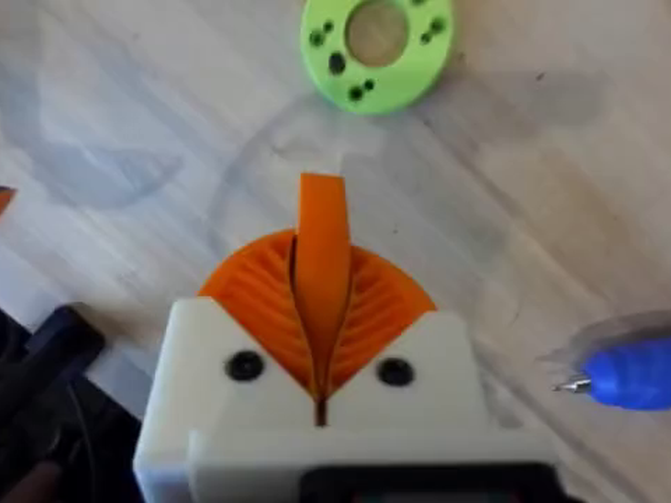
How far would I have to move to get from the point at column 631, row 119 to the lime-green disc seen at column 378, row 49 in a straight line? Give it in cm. around 16.1 centimeters
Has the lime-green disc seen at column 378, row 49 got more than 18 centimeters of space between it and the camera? yes
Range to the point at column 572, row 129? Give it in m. around 0.327 meters
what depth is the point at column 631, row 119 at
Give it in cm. around 32.3 centimeters
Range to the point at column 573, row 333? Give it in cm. around 37.2 centimeters
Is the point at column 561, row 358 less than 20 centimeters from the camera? no
